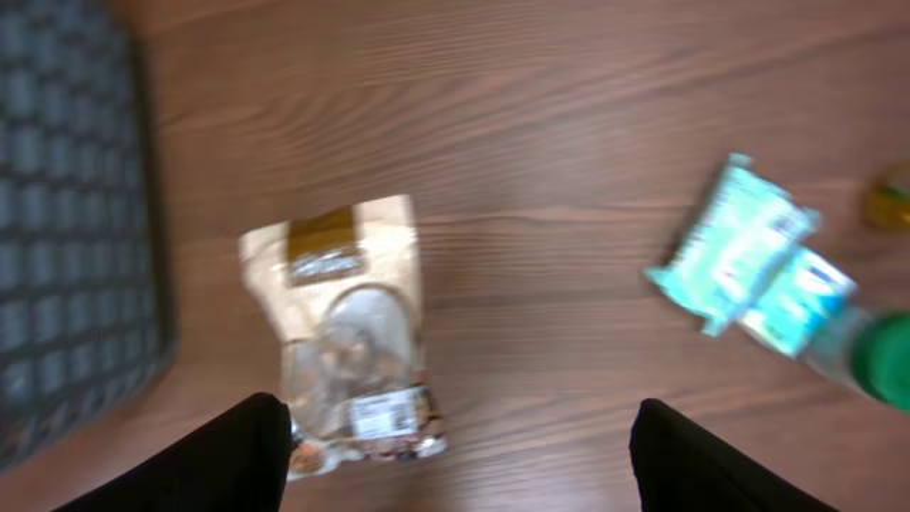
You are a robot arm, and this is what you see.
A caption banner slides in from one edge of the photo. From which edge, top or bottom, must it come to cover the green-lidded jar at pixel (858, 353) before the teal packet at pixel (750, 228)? Bottom
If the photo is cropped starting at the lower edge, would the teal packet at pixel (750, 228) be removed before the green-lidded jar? No
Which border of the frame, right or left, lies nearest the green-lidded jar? Right
